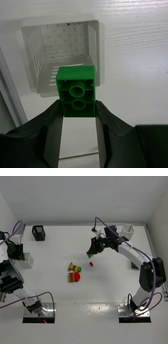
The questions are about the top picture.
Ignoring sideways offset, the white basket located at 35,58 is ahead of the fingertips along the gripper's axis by 0.06 metres.
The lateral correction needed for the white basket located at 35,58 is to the left.
